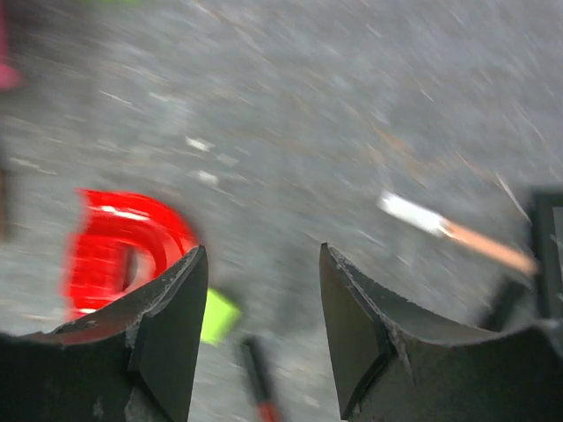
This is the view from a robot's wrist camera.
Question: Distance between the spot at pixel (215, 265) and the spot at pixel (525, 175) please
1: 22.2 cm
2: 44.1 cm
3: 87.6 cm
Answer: 1

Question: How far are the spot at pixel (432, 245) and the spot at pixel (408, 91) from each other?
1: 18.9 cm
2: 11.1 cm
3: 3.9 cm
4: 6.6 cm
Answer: 2

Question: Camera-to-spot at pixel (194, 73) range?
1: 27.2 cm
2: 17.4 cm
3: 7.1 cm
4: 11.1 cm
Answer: 1

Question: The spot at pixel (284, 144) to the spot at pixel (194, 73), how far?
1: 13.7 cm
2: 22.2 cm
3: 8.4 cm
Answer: 3

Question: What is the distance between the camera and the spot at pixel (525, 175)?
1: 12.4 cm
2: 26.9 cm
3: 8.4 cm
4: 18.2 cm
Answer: 2

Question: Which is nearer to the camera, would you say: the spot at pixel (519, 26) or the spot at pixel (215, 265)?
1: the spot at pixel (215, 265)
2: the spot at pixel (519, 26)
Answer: 1

